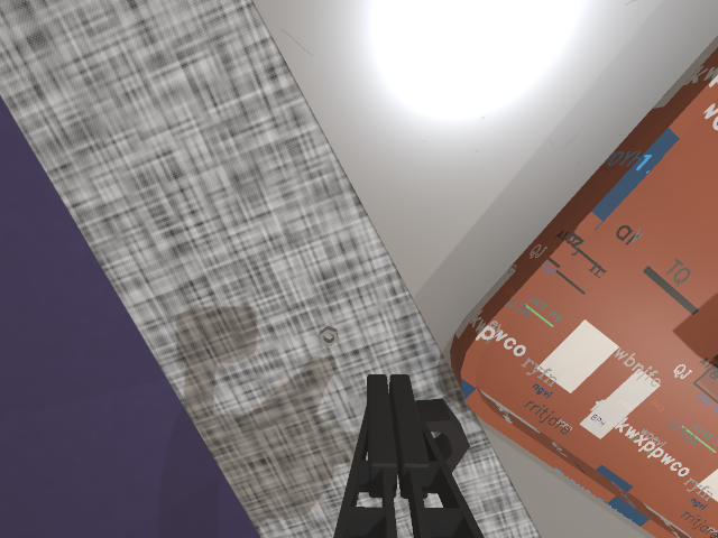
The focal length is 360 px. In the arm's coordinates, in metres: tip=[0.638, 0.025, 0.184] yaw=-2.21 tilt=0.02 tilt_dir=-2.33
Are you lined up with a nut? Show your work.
Nut: at (325, 340)
Where the gripper would land: (373, 295)
Offset right in the image ≈ -0.028 m
Offset up in the image ≈ -0.027 m
Image right, in the arm's axes = (cos(yaw), sin(yaw)) = (cos(-2.21), sin(-2.21)) = (-0.597, -0.803)
Image up, in the arm's axes = (-sin(yaw), cos(yaw)) = (0.803, -0.597)
Move = offset right × image right + offset up × image up = -0.028 × (-0.597, -0.803) + (-0.027) × (0.803, -0.597) = (-0.005, 0.039) m
Goal = tip + move = (0.638, 0.025) + (-0.005, 0.039) = (0.633, 0.064) m
Length of the move = √((-0.005)² + 0.039²) = 0.039 m
Lined up (within 0.02 m)? 0.039 ≥ 0.02, so no
